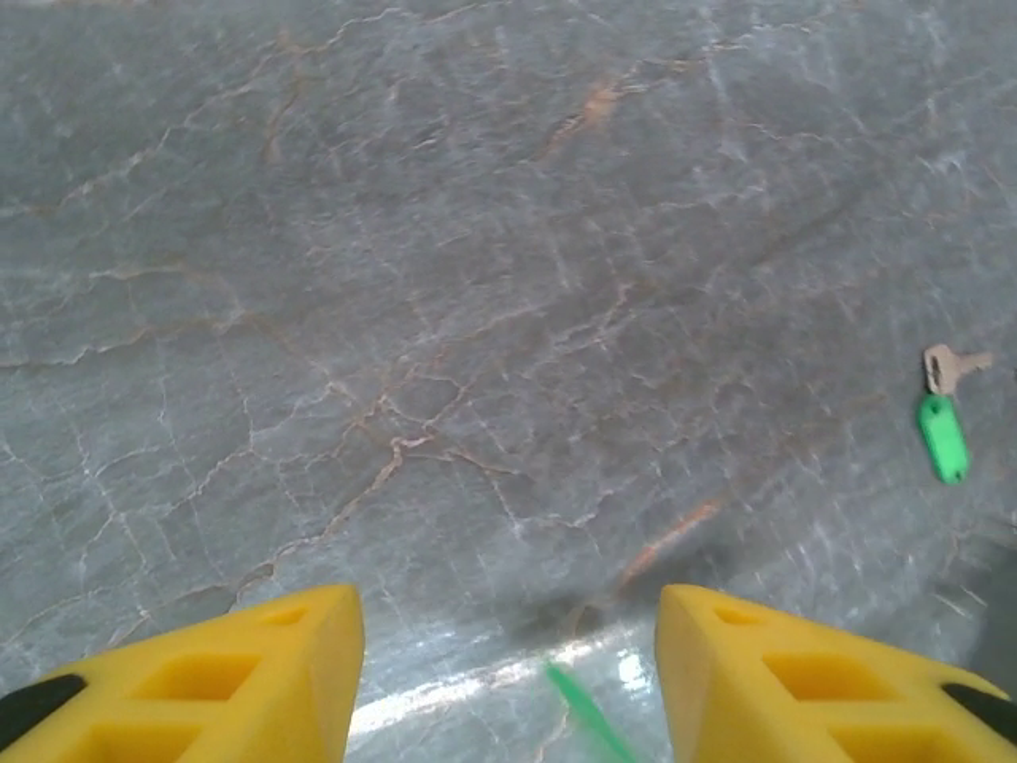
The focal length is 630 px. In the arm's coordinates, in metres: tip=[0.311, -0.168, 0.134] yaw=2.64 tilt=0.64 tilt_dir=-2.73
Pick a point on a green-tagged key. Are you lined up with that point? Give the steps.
Green-tagged key: at (938, 417)
Where the gripper would land if lowered straight down: (359, 504)
Offset right in the picture ≈ 0.281 m
Offset up in the picture ≈ 0.024 m
Picture right, in the arm's axes = (cos(yaw), sin(yaw)) = (cos(2.64), sin(2.64)) = (-0.877, 0.481)
Picture up, in the arm's axes = (-sin(yaw), cos(yaw)) = (-0.481, -0.877)
Move = offset right × picture right + offset up × picture up = 0.281 × (-0.877, 0.481) + 0.024 × (-0.481, -0.877) = (-0.258, 0.114) m
Target = tip + move = (0.311, -0.168) + (-0.258, 0.114) = (0.053, -0.054) m
Length of the move = √((-0.258)² + 0.114²) = 0.282 m
Lined up (within 0.02 m)? 0.282 ≥ 0.02, so no
